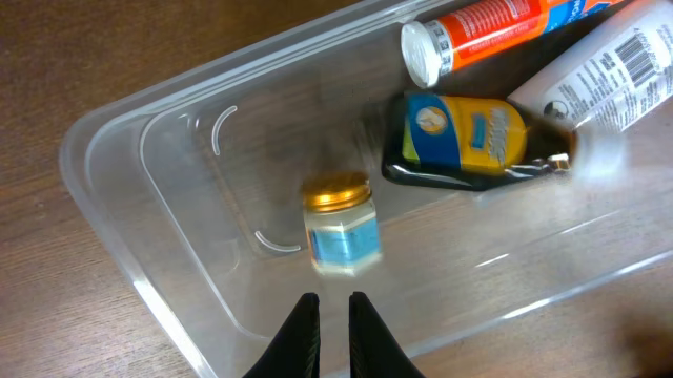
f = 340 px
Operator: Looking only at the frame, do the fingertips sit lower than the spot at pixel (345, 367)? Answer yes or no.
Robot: No.
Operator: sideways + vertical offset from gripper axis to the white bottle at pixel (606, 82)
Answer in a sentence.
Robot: The move is 0.146 m right and 0.044 m up.
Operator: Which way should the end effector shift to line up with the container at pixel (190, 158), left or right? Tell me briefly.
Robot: Left for the container at pixel (190, 158).
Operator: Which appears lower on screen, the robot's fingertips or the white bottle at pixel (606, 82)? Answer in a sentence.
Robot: The robot's fingertips are lower in the image.
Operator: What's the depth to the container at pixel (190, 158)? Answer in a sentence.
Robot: The camera is 0.202 m from the container at pixel (190, 158).
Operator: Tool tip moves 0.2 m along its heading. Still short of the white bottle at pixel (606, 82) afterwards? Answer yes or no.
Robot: no
